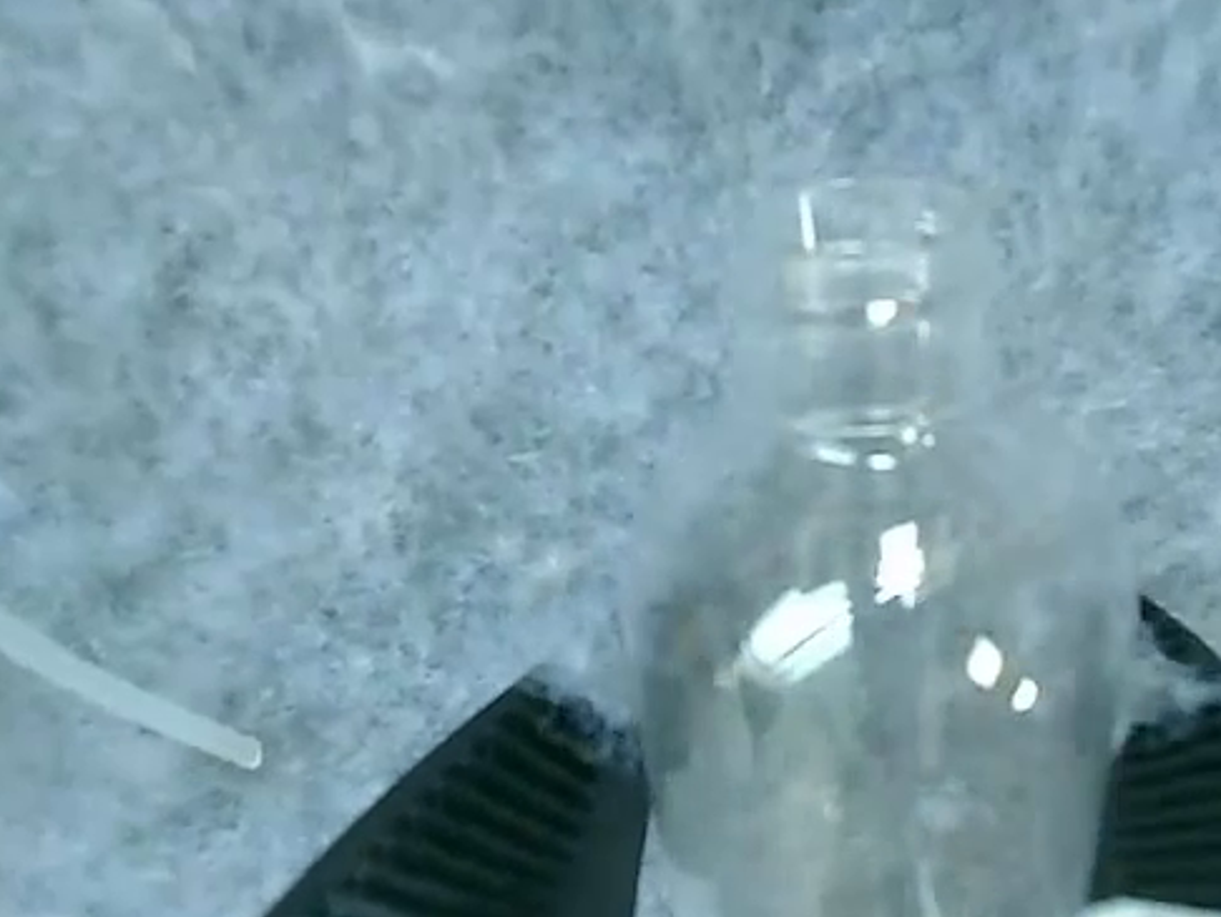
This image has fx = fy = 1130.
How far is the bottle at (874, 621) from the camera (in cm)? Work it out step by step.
True size ~ 4.8 cm
Opposite edges: (636, 621), (1134, 621)
Size in the image = 1134 - 636 = 498 px
Distance from the camera = focal length * true size / size in the image = 1130 * 4.8 / 498 = 10.9 cm
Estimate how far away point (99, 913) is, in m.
0.147
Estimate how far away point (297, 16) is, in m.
0.092
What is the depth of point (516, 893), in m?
0.089
